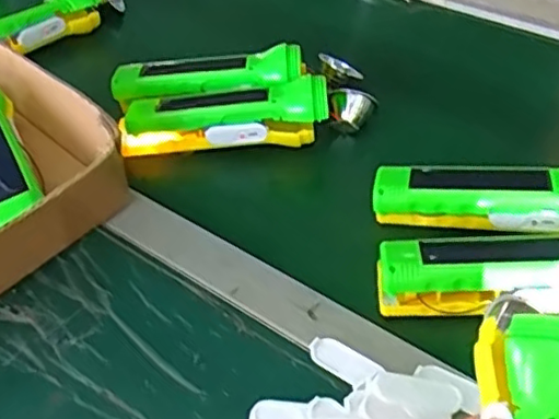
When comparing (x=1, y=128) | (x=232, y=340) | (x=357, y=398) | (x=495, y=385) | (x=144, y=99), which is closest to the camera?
(x=495, y=385)

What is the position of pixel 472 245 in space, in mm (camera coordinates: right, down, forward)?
(128, 24, 466)

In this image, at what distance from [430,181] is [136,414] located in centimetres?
25.4

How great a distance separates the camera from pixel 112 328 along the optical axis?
1.468ft

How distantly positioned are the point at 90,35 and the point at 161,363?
45.5 centimetres

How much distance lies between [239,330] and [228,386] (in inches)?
1.57

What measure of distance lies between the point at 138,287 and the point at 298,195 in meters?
0.197

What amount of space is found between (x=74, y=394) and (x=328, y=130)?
0.989 feet

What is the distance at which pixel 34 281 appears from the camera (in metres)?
0.478

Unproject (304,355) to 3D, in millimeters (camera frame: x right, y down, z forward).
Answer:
(15, 88, 424)

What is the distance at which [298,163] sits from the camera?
59.7cm

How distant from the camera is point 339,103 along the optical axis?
23.10 inches

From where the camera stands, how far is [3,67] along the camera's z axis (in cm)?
59.4

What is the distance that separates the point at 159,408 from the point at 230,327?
67 millimetres

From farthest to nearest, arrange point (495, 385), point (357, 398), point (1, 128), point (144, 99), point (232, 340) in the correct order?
point (144, 99) → point (1, 128) → point (232, 340) → point (357, 398) → point (495, 385)

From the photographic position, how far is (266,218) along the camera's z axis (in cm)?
62.2

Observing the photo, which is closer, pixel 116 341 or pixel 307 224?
pixel 116 341

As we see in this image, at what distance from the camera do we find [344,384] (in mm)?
409

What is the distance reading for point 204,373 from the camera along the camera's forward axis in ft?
1.377

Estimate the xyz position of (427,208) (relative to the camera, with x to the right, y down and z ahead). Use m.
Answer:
(0.102, -0.001, 0.482)

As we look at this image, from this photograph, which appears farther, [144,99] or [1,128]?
[144,99]

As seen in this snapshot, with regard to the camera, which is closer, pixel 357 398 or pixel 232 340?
pixel 357 398

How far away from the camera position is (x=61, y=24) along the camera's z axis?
2.353 feet
